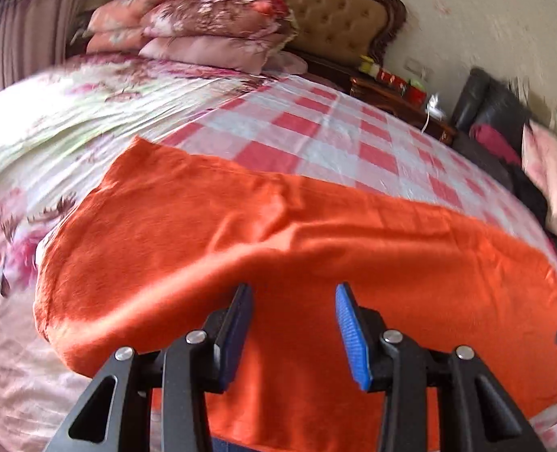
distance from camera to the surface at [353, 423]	0.094 m
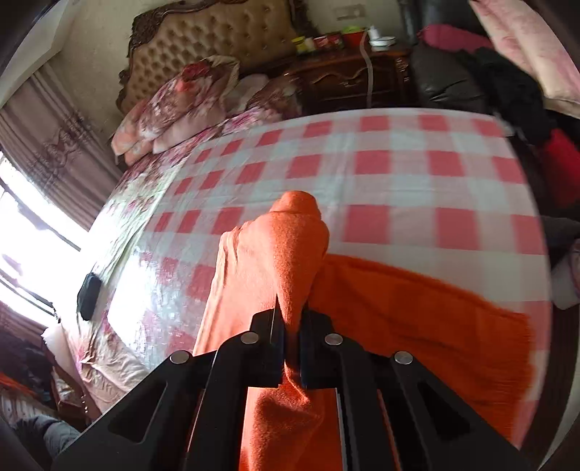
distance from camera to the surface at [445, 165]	0.259 m
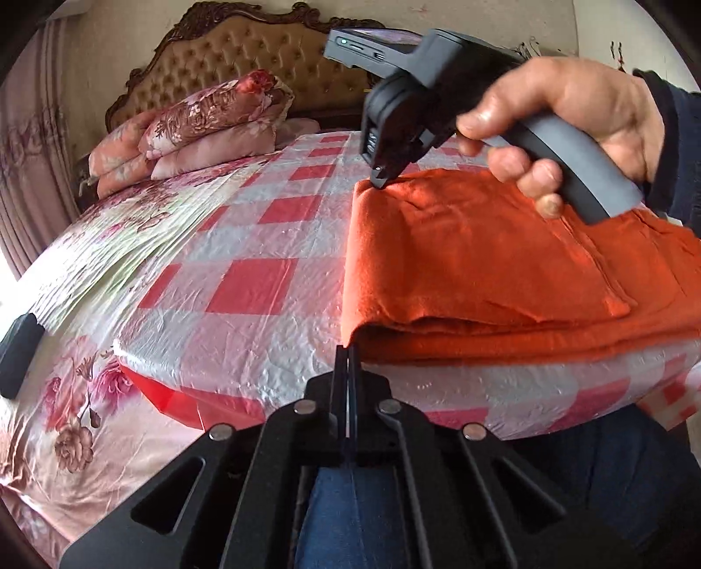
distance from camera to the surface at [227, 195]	0.664 m
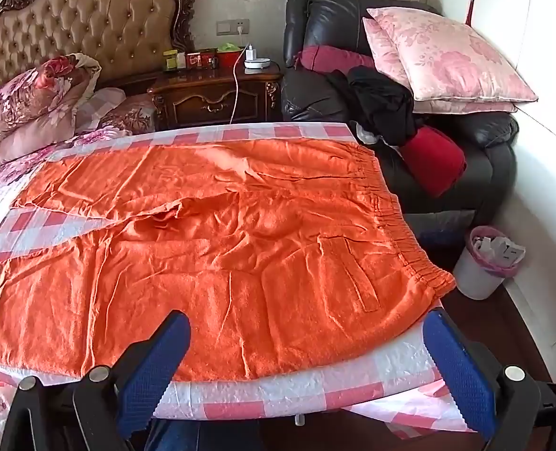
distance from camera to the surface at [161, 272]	0.330 m
